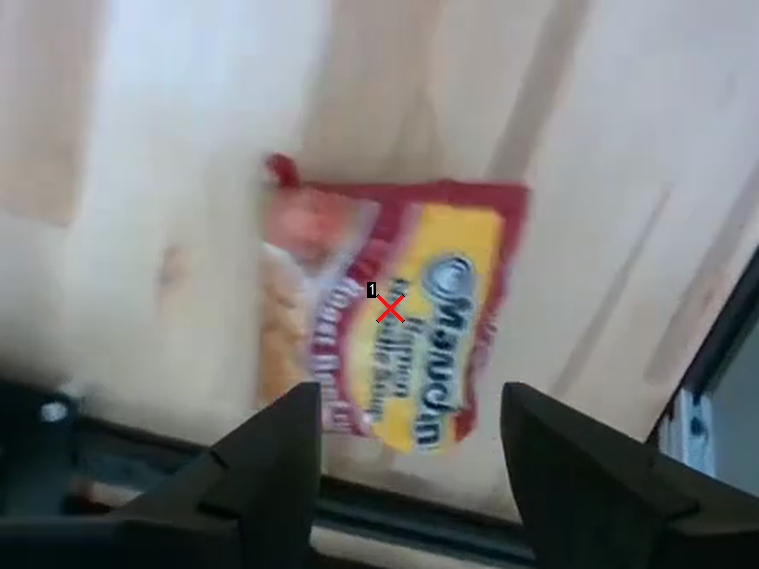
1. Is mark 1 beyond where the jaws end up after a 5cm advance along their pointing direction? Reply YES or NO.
YES
